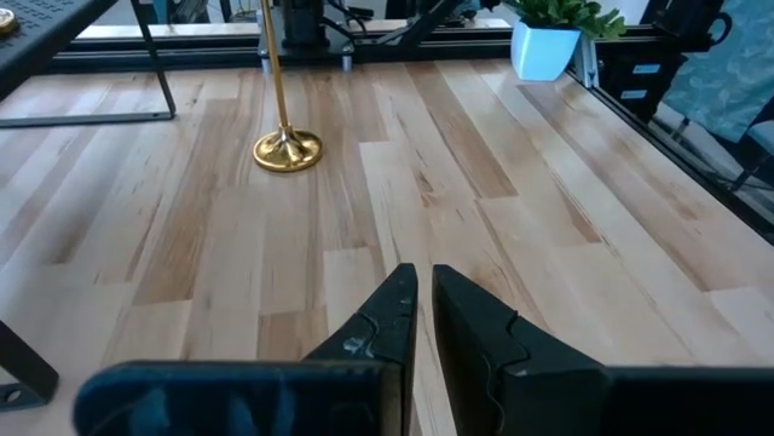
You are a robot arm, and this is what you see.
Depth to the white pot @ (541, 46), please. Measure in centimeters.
about 48.1 centimeters

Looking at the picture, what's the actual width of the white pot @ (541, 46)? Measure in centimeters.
about 7.2 centimeters

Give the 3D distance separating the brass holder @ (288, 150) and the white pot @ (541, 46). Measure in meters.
about 0.338 meters

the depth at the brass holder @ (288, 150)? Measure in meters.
about 0.374 meters

